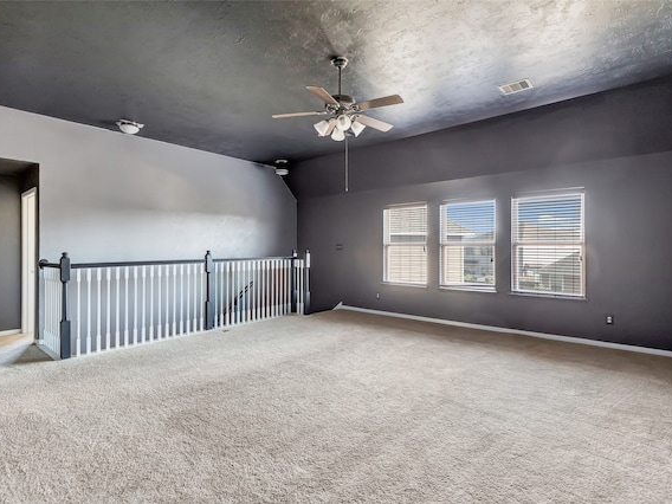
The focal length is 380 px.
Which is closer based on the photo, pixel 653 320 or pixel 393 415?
pixel 393 415

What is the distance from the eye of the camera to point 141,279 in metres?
5.99

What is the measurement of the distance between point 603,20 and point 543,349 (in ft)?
11.9

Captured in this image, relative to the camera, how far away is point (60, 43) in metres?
3.18

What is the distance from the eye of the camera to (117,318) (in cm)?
481

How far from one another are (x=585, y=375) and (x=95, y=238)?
644cm

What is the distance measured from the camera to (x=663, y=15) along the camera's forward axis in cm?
293

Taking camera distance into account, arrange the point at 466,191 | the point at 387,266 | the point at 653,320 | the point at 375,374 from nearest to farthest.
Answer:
the point at 375,374 → the point at 653,320 → the point at 466,191 → the point at 387,266

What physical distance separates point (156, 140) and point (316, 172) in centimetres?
301

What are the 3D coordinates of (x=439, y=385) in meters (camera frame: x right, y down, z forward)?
(0.98, 1.26, 3.59)

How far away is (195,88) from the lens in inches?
163

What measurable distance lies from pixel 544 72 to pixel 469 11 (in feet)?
4.96

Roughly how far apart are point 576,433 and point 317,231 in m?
6.34

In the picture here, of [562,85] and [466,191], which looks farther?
[466,191]

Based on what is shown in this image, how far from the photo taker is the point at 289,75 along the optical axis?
12.6 feet

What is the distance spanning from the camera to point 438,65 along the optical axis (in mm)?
3709

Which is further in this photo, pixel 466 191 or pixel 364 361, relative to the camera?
pixel 466 191

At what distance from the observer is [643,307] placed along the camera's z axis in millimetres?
4755

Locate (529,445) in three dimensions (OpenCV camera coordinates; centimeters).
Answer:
(128, 128, 252)

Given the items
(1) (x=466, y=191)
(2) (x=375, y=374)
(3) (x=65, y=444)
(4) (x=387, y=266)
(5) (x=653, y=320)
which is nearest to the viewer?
(3) (x=65, y=444)

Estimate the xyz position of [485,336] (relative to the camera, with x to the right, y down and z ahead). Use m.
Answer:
(2.18, 1.23, 5.54)

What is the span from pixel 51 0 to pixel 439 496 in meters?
4.06

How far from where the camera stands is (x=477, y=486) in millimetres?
2082
